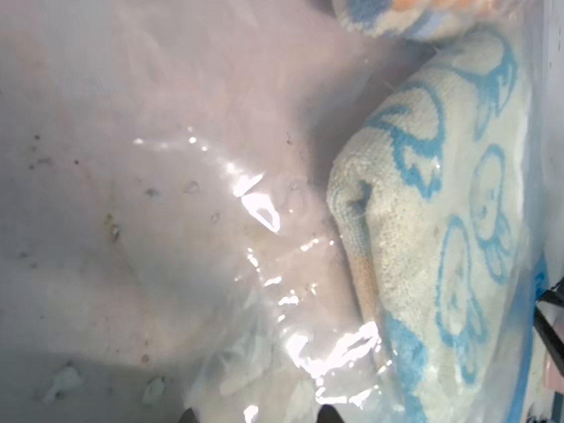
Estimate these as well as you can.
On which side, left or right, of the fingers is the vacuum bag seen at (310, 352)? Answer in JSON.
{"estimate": "right"}

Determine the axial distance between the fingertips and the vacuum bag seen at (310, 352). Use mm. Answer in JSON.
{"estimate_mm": 33}

